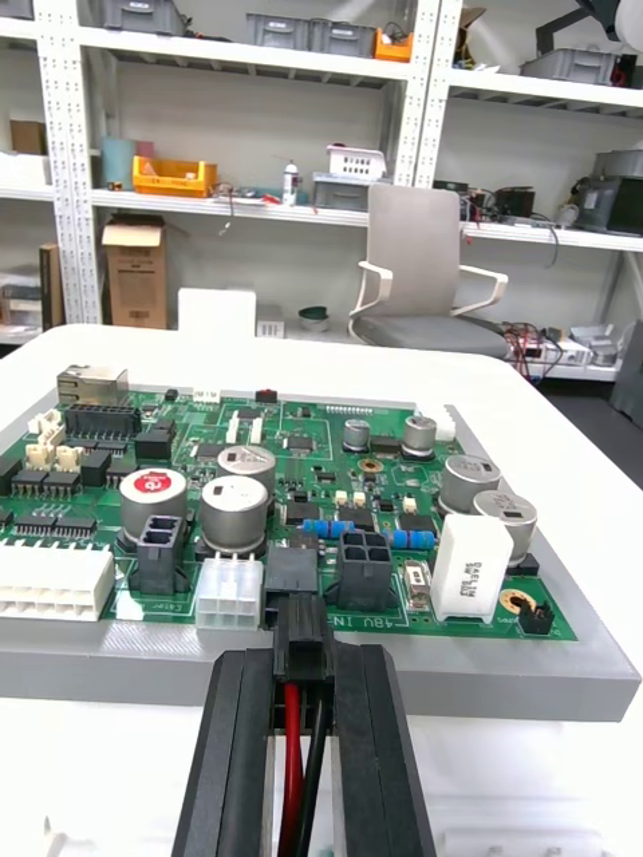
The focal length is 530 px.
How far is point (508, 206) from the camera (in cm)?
271.8
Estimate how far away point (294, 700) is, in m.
0.098
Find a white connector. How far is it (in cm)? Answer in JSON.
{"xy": [27, 581], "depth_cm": 11.9}
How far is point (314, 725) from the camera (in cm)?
9.9
